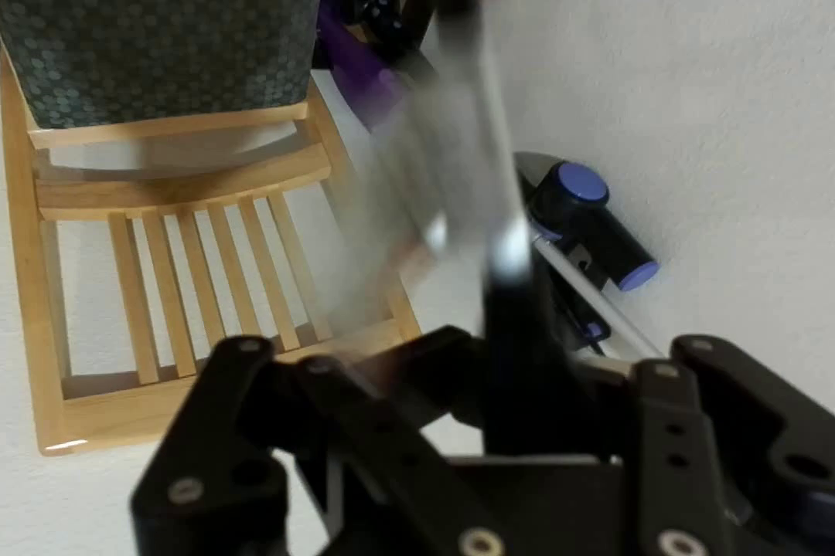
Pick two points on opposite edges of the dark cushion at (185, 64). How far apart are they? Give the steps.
Real span ~ 38.3 cm
Edges: (12, 64), (310, 64)
Apparent span = 310 - 12 = 298 px
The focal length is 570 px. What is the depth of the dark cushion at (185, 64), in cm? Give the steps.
Depth = focal length * real span / apparent span = 570 * 38.3 / 298 = 73.3 cm
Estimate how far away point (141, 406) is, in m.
0.649
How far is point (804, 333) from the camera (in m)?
0.706
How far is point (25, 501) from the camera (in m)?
0.617
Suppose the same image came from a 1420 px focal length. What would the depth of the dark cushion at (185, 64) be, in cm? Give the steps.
Depth = focal length * real span / apparent span = 1420 * 38.3 / 298 = 182.5 cm
